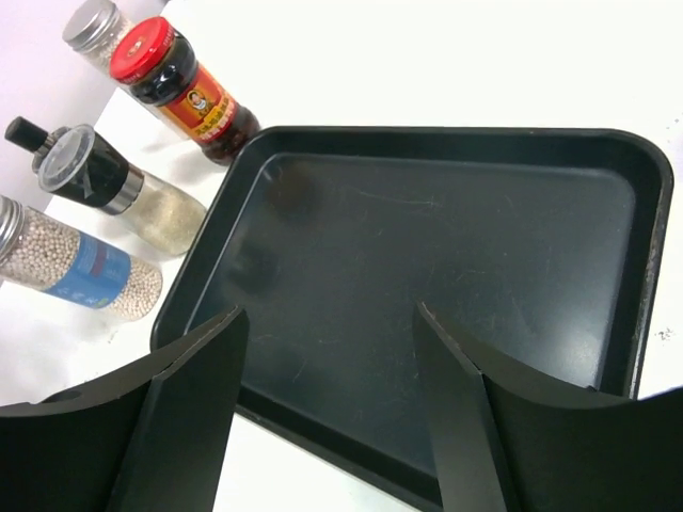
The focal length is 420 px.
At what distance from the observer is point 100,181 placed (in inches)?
12.92

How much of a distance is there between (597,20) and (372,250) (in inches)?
9.53

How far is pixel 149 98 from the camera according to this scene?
355 millimetres

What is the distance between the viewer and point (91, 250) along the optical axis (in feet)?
1.145

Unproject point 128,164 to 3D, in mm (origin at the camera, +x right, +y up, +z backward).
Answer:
(-182, 80, -354)

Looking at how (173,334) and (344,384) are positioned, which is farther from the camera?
(173,334)

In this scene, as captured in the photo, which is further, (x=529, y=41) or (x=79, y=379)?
(x=79, y=379)

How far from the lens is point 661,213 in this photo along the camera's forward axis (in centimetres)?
21.9

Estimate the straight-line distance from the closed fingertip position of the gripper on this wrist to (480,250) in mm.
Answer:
167

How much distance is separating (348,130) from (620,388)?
26.1cm

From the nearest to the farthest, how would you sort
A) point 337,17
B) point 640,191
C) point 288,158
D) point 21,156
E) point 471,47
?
point 640,191
point 471,47
point 288,158
point 337,17
point 21,156

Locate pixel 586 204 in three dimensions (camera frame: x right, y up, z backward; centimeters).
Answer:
(15.3, 3.5, -26.2)

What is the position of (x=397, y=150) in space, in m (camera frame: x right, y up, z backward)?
(0.044, 0.087, -0.338)

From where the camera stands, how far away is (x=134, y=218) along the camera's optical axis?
0.368 m

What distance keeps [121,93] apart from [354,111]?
1.487ft

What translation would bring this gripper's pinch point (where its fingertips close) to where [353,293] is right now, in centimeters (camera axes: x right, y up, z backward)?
(1.3, -0.6, -16.3)

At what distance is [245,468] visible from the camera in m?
0.296

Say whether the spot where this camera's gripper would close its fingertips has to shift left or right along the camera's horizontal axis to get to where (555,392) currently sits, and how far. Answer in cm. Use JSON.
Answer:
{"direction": "right", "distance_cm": 4.2}

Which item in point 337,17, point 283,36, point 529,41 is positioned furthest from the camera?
point 283,36

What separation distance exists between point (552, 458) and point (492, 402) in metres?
0.020

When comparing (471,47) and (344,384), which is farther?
(471,47)

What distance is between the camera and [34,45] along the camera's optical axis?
24.28 inches

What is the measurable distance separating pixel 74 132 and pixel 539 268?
364 millimetres

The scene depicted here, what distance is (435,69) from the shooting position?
1.201 ft

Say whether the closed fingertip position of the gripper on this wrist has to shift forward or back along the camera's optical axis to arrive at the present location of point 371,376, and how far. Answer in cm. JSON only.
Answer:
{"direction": "forward", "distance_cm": 13.1}

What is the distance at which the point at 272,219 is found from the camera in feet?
1.251

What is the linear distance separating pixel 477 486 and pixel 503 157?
0.843 feet
